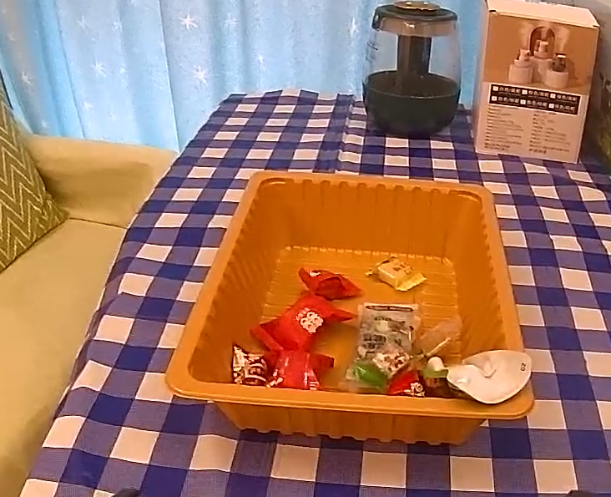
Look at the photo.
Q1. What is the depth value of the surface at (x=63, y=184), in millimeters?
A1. About 1305 mm.

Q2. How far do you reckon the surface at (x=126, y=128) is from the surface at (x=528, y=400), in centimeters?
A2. That's roughly 123.5 cm.

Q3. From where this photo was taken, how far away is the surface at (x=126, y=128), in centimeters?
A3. Looks like 138.2 cm.

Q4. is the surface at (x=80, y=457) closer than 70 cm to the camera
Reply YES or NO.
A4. YES

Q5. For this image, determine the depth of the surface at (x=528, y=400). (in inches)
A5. 13.1 in, roughly.

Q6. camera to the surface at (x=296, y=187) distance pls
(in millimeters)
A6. 561 mm, roughly.

